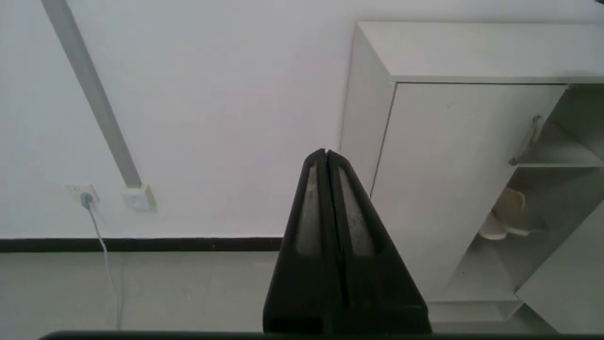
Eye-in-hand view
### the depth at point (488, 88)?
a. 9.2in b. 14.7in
b.

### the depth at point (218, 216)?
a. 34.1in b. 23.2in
a.

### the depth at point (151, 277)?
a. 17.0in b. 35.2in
b.

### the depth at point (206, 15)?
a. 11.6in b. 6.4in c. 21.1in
c.

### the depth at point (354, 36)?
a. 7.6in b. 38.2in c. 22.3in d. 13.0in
c.

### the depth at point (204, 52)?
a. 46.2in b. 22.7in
b.

